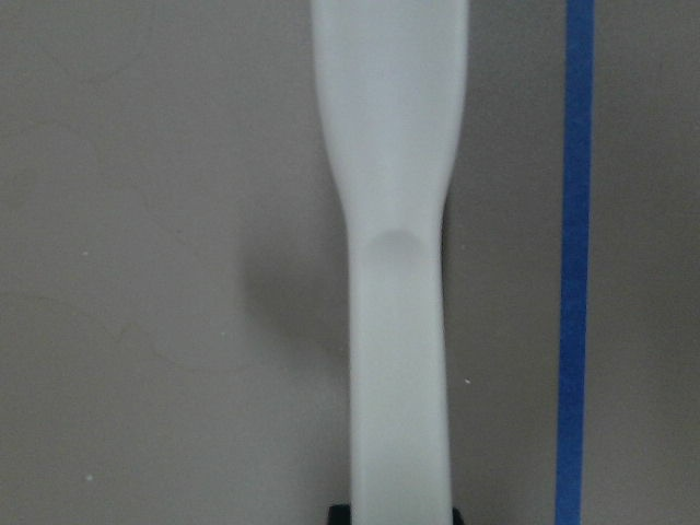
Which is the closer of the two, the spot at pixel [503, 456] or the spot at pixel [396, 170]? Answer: the spot at pixel [396, 170]
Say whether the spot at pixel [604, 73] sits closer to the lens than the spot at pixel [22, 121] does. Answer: yes
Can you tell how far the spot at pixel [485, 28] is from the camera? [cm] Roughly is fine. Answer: 19 centimeters
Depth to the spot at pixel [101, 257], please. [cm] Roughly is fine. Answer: 22 centimeters
